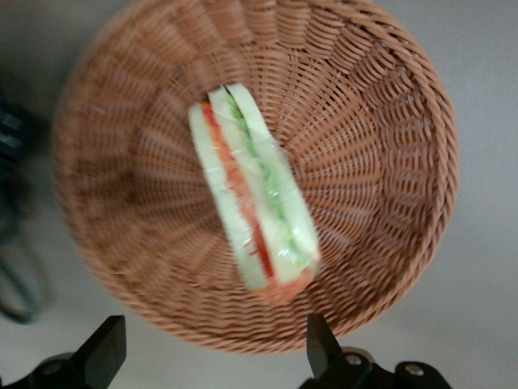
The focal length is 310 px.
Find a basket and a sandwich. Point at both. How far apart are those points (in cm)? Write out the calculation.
Basket: pixel (373, 155), depth ≈ 25.9 cm
Sandwich: pixel (255, 194), depth ≈ 18.4 cm
Gap in the image plane ≈ 10.2 cm
Depth gap = 25.9 − 18.4 = 7.5 cm
Straight-line distance = √(gap in the image plane² + depth gap²) = √(10.2² + 7.5²) = 12.7 cm
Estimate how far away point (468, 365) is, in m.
0.342
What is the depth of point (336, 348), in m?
0.115
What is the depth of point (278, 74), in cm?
23.7
